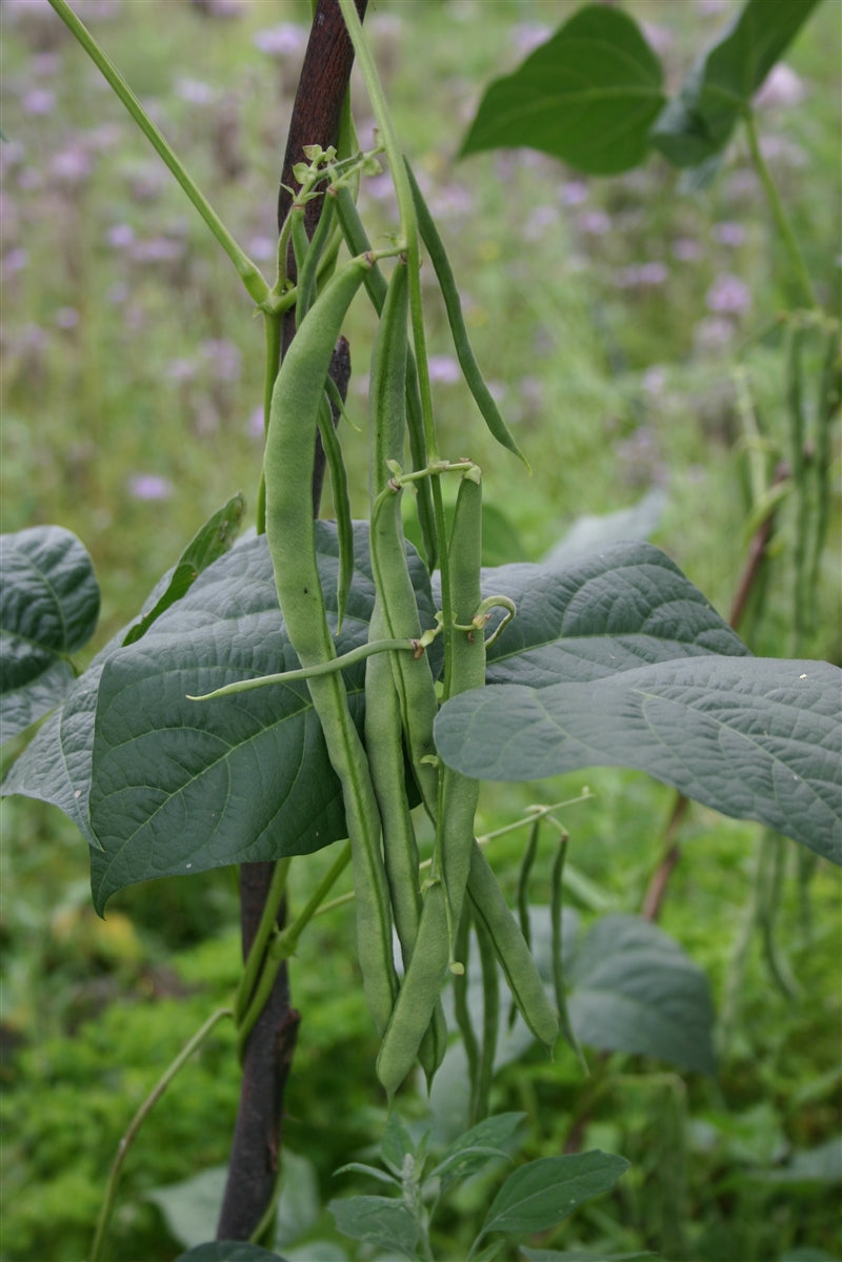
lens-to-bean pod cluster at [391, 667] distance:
410 millimetres
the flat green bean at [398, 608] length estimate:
201 millimetres
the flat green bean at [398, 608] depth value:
407 millimetres
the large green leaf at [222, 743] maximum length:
116 millimetres
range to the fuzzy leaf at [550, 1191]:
420 millimetres
